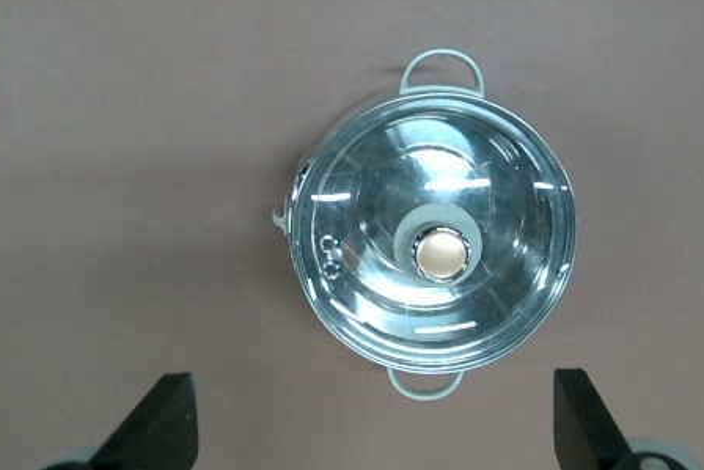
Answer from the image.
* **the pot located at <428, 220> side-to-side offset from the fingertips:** right 23 millimetres
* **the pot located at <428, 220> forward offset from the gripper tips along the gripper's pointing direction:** 307 millimetres
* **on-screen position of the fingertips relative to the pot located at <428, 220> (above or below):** below
